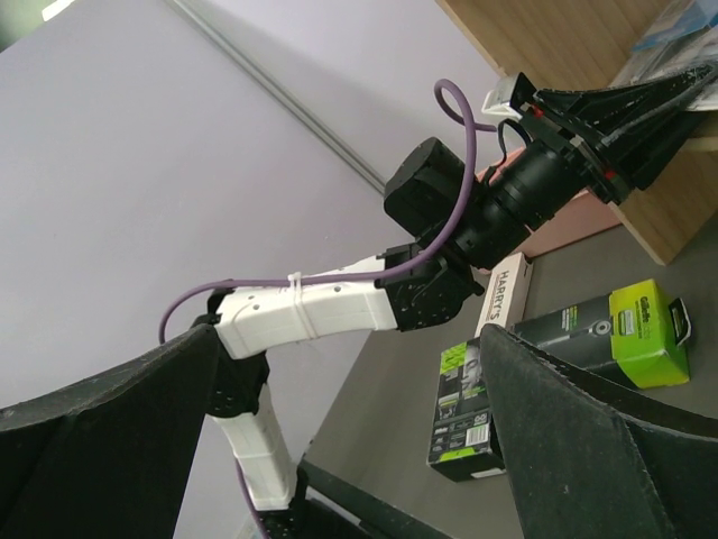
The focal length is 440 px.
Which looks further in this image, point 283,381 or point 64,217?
point 283,381

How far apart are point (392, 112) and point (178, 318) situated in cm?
64.7

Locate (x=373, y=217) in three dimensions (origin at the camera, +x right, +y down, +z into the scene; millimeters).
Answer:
(38, -151, 1191)

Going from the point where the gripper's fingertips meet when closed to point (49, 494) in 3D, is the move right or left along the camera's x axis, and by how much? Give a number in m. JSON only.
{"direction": "left", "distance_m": 0.044}

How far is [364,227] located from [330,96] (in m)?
0.337

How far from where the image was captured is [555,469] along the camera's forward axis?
3.68 inches

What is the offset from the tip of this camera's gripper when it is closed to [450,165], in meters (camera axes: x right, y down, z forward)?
(0.075, -0.104, 0.195)

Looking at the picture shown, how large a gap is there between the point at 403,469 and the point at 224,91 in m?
0.901

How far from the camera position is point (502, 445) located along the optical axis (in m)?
0.127

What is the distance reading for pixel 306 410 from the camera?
40.22 inches

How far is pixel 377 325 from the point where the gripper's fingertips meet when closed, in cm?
26.9

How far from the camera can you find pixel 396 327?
0.414 meters

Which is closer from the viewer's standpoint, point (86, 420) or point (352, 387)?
point (86, 420)

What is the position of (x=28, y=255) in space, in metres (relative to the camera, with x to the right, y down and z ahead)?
(-0.609, -0.032, 0.801)

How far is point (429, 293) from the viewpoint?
0.386 m

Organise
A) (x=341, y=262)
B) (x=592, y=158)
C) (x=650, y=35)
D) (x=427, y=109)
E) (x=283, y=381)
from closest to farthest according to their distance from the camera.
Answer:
(x=592, y=158), (x=650, y=35), (x=427, y=109), (x=283, y=381), (x=341, y=262)

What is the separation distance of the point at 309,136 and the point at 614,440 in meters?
1.134

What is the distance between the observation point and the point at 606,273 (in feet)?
1.956

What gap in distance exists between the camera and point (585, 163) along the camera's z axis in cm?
31.7

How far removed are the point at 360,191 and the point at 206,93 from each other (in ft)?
1.450

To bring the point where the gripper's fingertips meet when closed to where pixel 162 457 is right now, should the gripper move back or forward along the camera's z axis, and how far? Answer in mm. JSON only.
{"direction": "back", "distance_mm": 44}

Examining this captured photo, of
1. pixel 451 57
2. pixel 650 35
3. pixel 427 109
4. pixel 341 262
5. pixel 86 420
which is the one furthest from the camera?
pixel 341 262

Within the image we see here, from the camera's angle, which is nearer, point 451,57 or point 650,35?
point 650,35

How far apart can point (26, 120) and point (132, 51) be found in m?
0.265

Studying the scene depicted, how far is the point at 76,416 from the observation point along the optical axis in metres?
0.074

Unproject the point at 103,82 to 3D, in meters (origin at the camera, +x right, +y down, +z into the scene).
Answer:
(-0.531, -0.396, 0.904)

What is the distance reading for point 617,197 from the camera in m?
0.329
